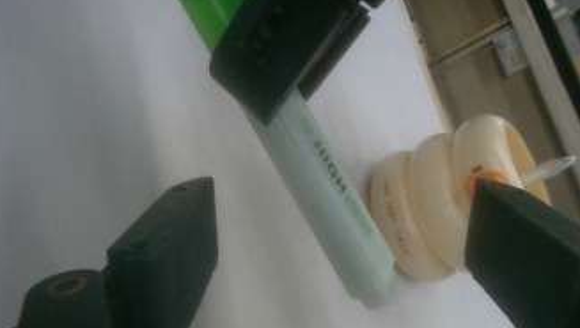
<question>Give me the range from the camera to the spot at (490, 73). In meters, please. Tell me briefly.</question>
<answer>The spot at (490, 73) is at a depth of 1.600 meters.</answer>
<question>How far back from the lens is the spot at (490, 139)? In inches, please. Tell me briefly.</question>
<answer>Relative to the camera, the spot at (490, 139) sits at a depth of 8.9 inches.</answer>
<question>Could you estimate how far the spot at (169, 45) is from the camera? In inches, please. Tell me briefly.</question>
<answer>The estimated depth of the spot at (169, 45) from the camera is 7.9 inches.</answer>
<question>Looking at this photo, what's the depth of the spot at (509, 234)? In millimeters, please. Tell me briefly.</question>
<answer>The camera sees the spot at (509, 234) at a depth of 82 millimeters.</answer>
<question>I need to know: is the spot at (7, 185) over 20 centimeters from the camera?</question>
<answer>No.</answer>
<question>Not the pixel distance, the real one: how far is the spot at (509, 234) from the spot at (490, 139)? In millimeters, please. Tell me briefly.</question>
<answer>Measured in 3D, the distance from the spot at (509, 234) to the spot at (490, 139) is 165 millimeters.</answer>
